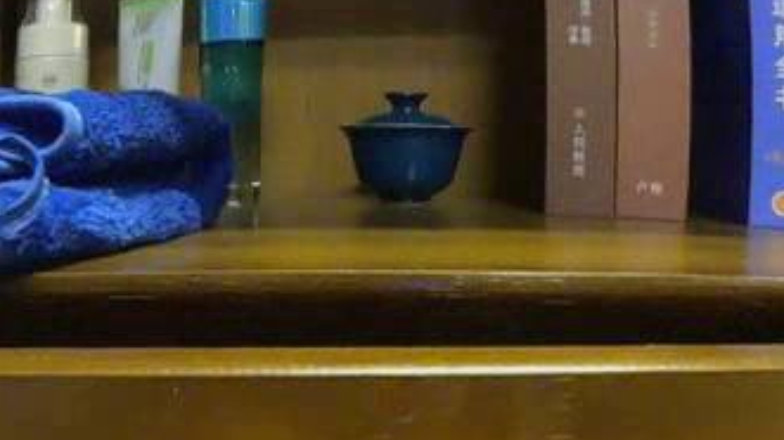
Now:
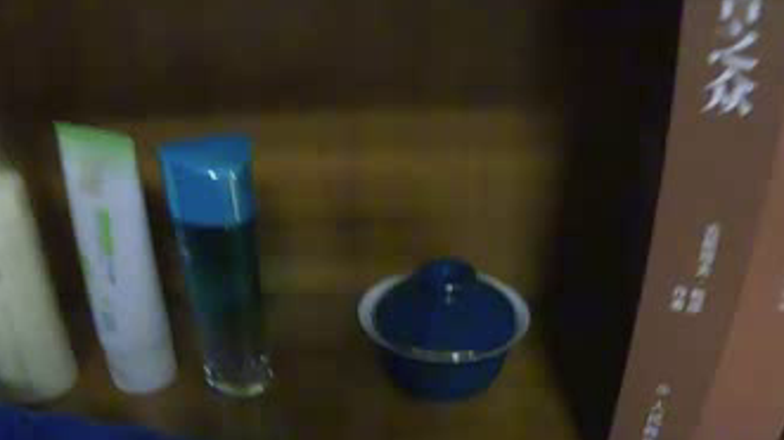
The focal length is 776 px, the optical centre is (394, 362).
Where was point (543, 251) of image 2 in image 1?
[482, 147]
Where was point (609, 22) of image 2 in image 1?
out of view
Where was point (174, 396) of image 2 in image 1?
hidden
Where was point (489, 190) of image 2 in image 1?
[435, 95]
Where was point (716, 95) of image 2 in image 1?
out of view
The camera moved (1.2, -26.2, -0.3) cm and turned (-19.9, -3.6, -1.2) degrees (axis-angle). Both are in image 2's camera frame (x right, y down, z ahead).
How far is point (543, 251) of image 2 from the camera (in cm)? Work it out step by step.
In image 1: (482, 147)
Lens distortion: too large to triangulate
Estimated depth ≈ 42.3 cm
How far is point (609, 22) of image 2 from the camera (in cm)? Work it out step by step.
In image 1: out of view, so can't triangulate
Estimated depth ≈ 33.9 cm
